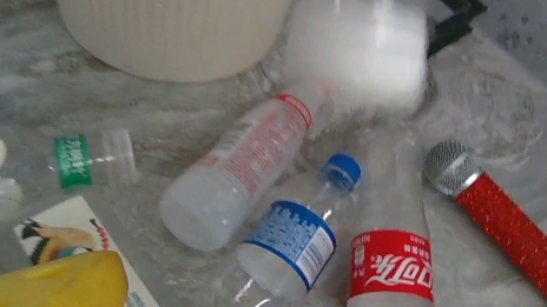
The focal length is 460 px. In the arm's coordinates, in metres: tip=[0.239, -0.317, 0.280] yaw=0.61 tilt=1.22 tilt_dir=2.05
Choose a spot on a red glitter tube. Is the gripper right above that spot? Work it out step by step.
Red glitter tube: at (512, 225)
Going straight down, the gripper lands: below the image
Offset right in the image ≈ 0.227 m
Offset up in the image ≈ 0.161 m
Image right, in the arm's axes = (cos(yaw), sin(yaw)) = (cos(0.61), sin(0.61)) = (0.820, 0.573)
Image up, in the arm's axes = (-sin(yaw), cos(yaw)) = (-0.573, 0.820)
Move = offset right · image right + offset up · image up = 0.227 · (0.820, 0.573) + 0.161 · (-0.573, 0.820) = (0.094, 0.262) m
Goal = tip + move = (0.239, -0.317) + (0.094, 0.262) = (0.333, -0.055) m
Distance to move = √(0.094² + 0.262²) = 0.278 m
Lined up (within 0.02 m)? 0.278 ≥ 0.02, so no
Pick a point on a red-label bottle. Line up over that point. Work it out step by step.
Red-label bottle: at (388, 272)
Going straight down, the gripper lands: below the image
Offset right in the image ≈ 0.098 m
Offset up in the image ≈ 0.093 m
Image right, in the arm's axes = (cos(yaw), sin(yaw)) = (cos(0.61), sin(0.61)) = (0.820, 0.573)
Image up, in the arm's axes = (-sin(yaw), cos(yaw)) = (-0.573, 0.820)
Move = offset right · image right + offset up · image up = 0.098 · (0.820, 0.573) + 0.093 · (-0.573, 0.820) = (0.027, 0.132) m
Goal = tip + move = (0.239, -0.317) + (0.027, 0.132) = (0.266, -0.185) m
Distance to move = √(0.027² + 0.132²) = 0.135 m
Lined up to begin with (within 0.02 m)? 0.135 ≥ 0.02, so no
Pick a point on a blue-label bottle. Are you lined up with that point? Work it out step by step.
Blue-label bottle: at (294, 242)
Going straight down, the gripper lands: below the image
Offset right in the image ≈ 0.031 m
Offset up in the image ≈ 0.103 m
Image right, in the arm's axes = (cos(yaw), sin(yaw)) = (cos(0.61), sin(0.61)) = (0.820, 0.573)
Image up, in the arm's axes = (-sin(yaw), cos(yaw)) = (-0.573, 0.820)
Move = offset right · image right + offset up · image up = 0.031 · (0.820, 0.573) + 0.103 · (-0.573, 0.820) = (-0.034, 0.102) m
Goal = tip + move = (0.239, -0.317) + (-0.034, 0.102) = (0.205, -0.215) m
Distance to move = √((-0.034)² + 0.102²) = 0.108 m
Lined up (within 0.02 m)? 0.108 ≥ 0.02, so no
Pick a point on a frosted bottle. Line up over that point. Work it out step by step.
Frosted bottle: at (235, 172)
Going straight down, the gripper lands: below the image
Offset right in the image ≈ -0.016 m
Offset up in the image ≈ 0.147 m
Image right, in the arm's axes = (cos(yaw), sin(yaw)) = (cos(0.61), sin(0.61)) = (0.820, 0.573)
Image up, in the arm's axes = (-sin(yaw), cos(yaw)) = (-0.573, 0.820)
Move = offset right · image right + offset up · image up = -0.016 · (0.820, 0.573) + 0.147 · (-0.573, 0.820) = (-0.097, 0.111) m
Goal = tip + move = (0.239, -0.317) + (-0.097, 0.111) = (0.142, -0.206) m
Distance to move = √((-0.097)² + 0.111²) = 0.147 m
Lined up to begin with (within 0.02 m)? 0.147 ≥ 0.02, so no
